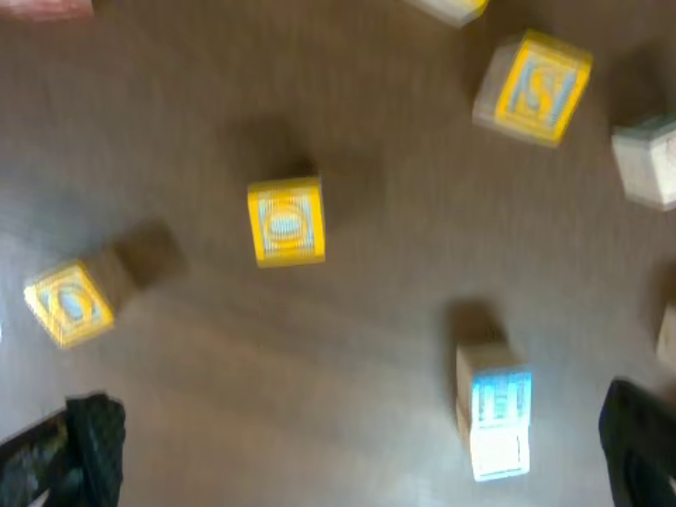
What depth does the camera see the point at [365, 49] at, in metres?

0.205 m

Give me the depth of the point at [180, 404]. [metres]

0.263 m

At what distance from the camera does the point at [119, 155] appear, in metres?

0.218 m

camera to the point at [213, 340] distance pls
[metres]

0.249 m

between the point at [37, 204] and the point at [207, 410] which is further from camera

The point at [207, 410]

